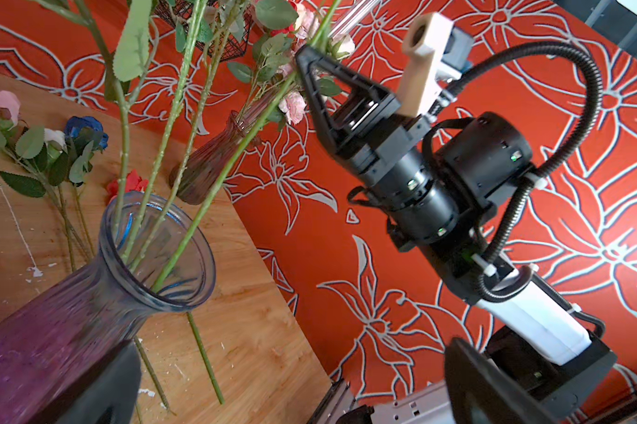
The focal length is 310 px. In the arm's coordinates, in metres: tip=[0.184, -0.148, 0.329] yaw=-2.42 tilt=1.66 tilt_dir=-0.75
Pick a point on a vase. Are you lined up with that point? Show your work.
Vase: at (17, 367)
Going straight down, the gripper lands: below the image
Gap right in the image ≈ -0.046 m
Gap up in the image ≈ 0.111 m
Image right, in the arm's axes = (cos(yaw), sin(yaw)) = (cos(-2.42), sin(-2.42)) = (-0.751, -0.661)
Image up, in the arm's axes = (-sin(yaw), cos(yaw)) = (0.661, -0.751)
Move = gap right × image right + gap up × image up = -0.046 × (-0.751, -0.661) + 0.111 × (0.661, -0.751) = (0.108, -0.053) m
Target = tip + move = (0.184, -0.148) + (0.108, -0.053) = (0.292, -0.201) m
Distance to move = √(0.108² + (-0.053)²) = 0.120 m
Lined up (within 0.02 m)? 0.120 ≥ 0.02, so no
